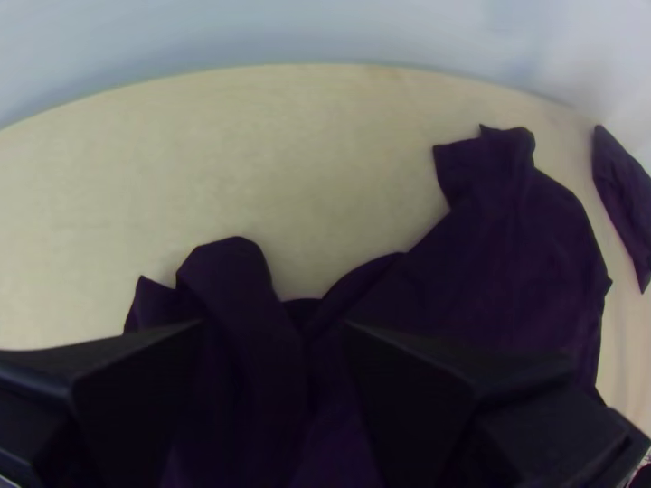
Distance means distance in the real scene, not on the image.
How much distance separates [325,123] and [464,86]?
205mm

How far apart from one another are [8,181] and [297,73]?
0.30 m

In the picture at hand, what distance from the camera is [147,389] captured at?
0.199ft

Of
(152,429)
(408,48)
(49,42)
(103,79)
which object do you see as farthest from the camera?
(408,48)

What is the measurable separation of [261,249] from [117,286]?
0.354 feet

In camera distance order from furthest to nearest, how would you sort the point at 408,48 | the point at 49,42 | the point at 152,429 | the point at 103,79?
the point at 408,48 → the point at 103,79 → the point at 49,42 → the point at 152,429

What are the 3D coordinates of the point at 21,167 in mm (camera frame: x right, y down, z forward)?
(-280, -77, 181)

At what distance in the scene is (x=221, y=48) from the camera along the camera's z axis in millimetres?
251

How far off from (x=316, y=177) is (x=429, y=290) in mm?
119

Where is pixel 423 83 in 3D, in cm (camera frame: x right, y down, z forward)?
(11.5, -17.4, 30.1)

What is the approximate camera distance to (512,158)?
280 mm

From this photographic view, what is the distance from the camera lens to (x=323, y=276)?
0.22 meters

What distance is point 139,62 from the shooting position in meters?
0.23

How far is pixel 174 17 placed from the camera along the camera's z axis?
0.20 metres

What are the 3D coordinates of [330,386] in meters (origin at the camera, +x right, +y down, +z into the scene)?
(0.006, 0.087, 0.178)

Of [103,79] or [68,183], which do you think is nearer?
[68,183]

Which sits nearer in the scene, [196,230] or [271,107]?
[196,230]

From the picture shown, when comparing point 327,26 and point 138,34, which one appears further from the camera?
point 327,26

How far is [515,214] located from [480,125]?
105 millimetres

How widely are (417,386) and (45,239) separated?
26.9 centimetres

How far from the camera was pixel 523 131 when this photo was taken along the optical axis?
29.7cm

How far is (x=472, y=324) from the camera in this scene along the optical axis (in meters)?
0.22

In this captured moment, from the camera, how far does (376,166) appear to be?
253mm
